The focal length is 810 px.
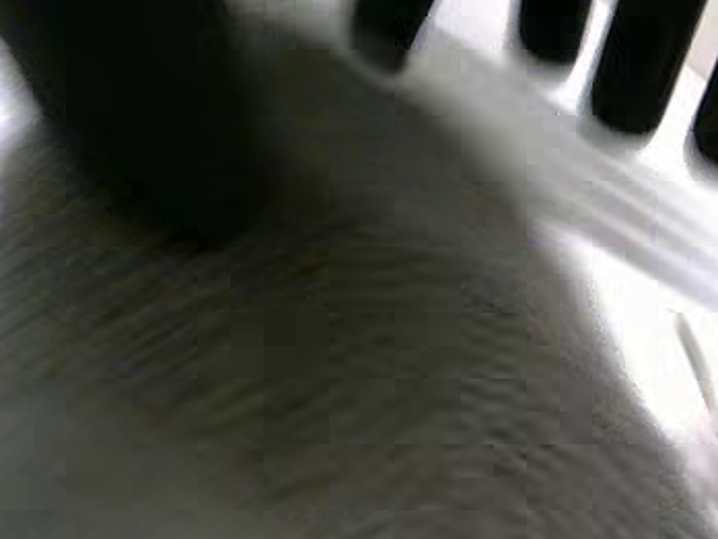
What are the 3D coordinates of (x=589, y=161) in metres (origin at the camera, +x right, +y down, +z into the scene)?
(0.110, -0.052, 0.377)

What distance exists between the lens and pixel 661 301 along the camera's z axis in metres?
0.332

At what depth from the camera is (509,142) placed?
1.111ft

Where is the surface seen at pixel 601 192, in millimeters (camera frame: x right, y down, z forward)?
(112, -36, 363)

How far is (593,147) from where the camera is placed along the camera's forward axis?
1.283ft

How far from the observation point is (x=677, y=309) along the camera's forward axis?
1.107 ft

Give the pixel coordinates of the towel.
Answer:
(381, 502)

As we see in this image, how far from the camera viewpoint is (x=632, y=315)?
1.018 ft

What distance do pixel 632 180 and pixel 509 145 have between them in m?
0.094

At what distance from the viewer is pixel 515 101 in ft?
1.205

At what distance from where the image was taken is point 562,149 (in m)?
0.367

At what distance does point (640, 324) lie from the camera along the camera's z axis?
1.018ft
